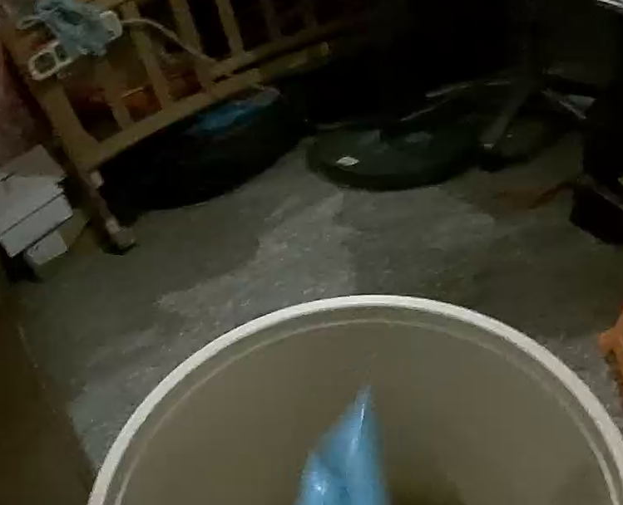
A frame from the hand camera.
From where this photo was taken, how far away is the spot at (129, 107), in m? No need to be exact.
About 0.95m.
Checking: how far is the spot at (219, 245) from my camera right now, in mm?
About 981mm.
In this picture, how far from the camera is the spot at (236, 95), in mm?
About 1064mm.
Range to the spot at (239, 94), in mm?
About 1066mm.
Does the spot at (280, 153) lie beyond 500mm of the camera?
Yes.
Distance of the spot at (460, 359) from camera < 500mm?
Yes.
